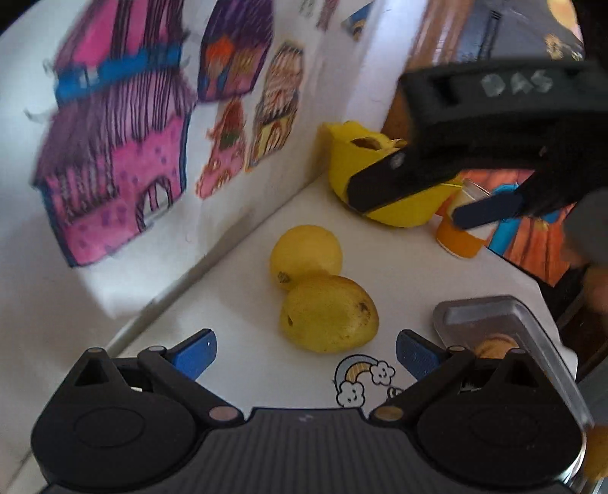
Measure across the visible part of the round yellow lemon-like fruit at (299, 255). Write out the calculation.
True size ≈ 5.5 cm
Edges: (269, 265), (339, 243)
Size in the image = √((339 - 269)² + (265 - 243)²) = 73 px
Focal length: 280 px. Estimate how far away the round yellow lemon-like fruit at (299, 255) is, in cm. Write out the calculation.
Depth = focal length × true size / size in the image = 280 × 5.5 / 73 = 21.1 cm
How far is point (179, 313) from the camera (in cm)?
16.5
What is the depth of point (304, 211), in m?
0.327
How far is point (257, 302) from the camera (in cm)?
20.0
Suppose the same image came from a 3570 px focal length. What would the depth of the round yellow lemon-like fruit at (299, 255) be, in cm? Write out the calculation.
Depth = focal length × true size / size in the image = 3570 × 5.5 / 73 = 269.0 cm
